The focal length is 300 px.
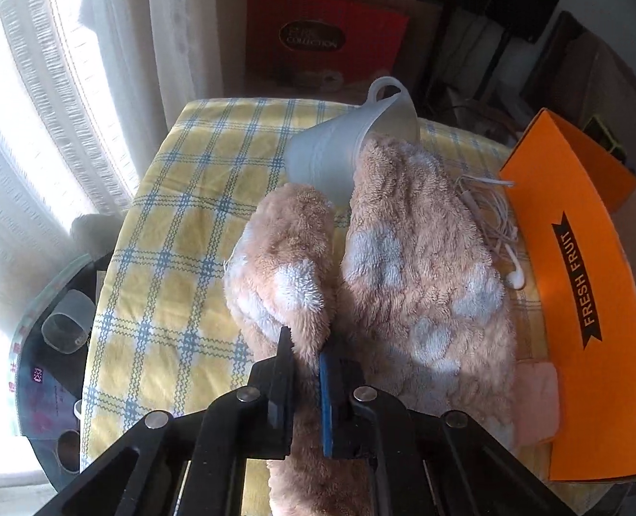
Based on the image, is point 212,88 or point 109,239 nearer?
point 212,88

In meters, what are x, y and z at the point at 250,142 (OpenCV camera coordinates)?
(-0.055, -0.096, 0.230)

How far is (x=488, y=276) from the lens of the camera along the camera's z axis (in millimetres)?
134

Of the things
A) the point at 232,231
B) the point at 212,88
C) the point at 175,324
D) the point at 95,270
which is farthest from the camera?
the point at 95,270

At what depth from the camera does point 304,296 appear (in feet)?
0.36

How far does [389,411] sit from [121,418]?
0.14 metres

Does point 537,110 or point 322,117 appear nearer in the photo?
point 322,117

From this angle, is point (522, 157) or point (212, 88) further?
point (212, 88)

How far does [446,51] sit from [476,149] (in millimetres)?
769

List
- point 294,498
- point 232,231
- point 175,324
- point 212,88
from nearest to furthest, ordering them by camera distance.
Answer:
point 294,498 → point 175,324 → point 232,231 → point 212,88

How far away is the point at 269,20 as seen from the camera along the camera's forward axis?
15.47 inches

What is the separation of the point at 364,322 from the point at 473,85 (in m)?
1.08

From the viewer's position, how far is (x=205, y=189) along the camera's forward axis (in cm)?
19.7

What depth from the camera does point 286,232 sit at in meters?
0.13

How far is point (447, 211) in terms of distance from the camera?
14.0 centimetres

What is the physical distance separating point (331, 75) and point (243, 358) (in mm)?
548

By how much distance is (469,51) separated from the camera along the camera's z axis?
71.7 centimetres

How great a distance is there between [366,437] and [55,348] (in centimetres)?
42.3

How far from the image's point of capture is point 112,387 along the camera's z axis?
0.411 feet

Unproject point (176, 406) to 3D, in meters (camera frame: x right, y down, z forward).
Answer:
(-0.073, 0.078, 0.128)

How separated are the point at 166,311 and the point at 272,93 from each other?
1.752 feet

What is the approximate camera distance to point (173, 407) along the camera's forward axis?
12.8 centimetres

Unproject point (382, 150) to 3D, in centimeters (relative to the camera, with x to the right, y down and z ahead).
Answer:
(3.3, -5.5, 14.4)
